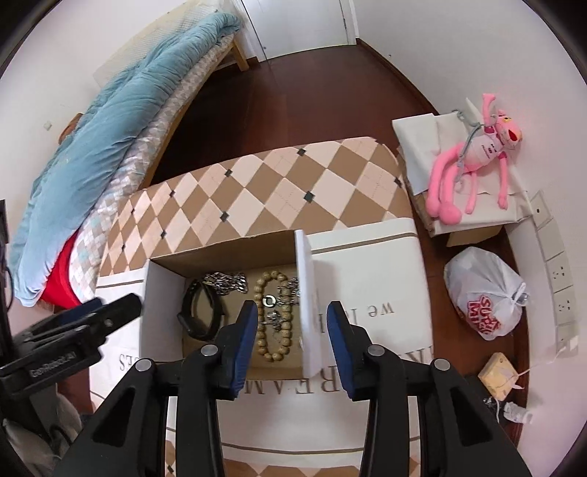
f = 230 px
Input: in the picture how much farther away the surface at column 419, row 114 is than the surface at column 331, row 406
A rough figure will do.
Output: Around 0.70 m.
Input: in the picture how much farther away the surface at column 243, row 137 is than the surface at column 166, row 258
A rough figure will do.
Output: Around 0.87 m.
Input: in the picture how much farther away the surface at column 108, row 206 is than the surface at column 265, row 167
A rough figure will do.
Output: Around 0.11 m.
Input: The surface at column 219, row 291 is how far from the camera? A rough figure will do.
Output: Around 0.26 m.
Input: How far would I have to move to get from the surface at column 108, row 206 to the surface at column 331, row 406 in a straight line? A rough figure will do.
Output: Around 0.63 m.
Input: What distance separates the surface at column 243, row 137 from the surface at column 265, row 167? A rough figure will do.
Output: Around 0.93 m.
